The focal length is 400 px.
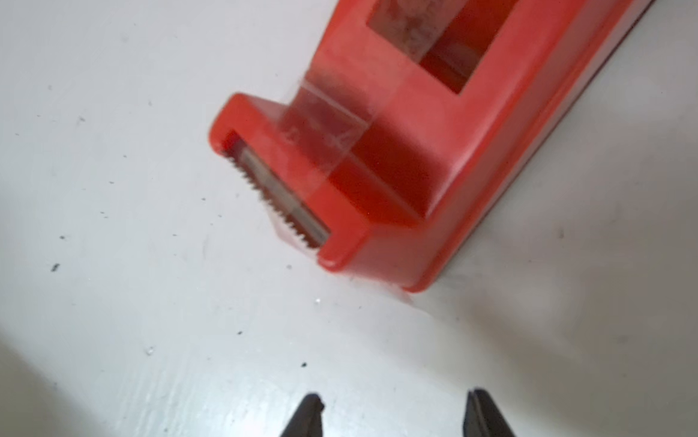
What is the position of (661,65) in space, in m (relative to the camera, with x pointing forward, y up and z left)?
(0.117, 0.045, -0.099)

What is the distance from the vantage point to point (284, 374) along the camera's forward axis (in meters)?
0.155

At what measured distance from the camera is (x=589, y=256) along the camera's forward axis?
4.80 inches

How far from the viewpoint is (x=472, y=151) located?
3.61 inches

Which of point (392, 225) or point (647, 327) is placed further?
point (647, 327)

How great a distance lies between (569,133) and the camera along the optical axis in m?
0.125

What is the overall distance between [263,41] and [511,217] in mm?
119

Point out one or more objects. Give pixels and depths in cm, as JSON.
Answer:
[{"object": "red tape dispenser", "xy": [463, 103], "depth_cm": 9.2}]

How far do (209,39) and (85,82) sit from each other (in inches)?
2.75

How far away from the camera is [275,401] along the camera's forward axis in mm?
156

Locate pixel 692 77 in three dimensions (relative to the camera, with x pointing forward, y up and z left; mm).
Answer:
(114, 41, -107)

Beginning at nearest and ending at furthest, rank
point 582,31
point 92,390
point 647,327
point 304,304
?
point 582,31, point 647,327, point 304,304, point 92,390

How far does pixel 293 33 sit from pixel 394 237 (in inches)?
4.33

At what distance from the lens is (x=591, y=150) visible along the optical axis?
4.84 inches

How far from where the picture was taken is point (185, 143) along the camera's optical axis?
0.178 meters

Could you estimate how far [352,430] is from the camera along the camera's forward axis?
0.145 m

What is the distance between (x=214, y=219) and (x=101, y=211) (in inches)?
2.34

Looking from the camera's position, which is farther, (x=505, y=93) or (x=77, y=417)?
(x=77, y=417)
